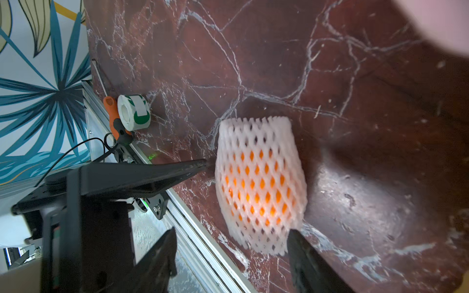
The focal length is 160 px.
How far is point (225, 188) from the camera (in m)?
0.127
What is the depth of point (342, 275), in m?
0.140
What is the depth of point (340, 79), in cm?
10.8
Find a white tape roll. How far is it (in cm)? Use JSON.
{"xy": [133, 116], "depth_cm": 25.1}
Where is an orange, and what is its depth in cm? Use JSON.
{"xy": [257, 188], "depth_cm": 11.4}
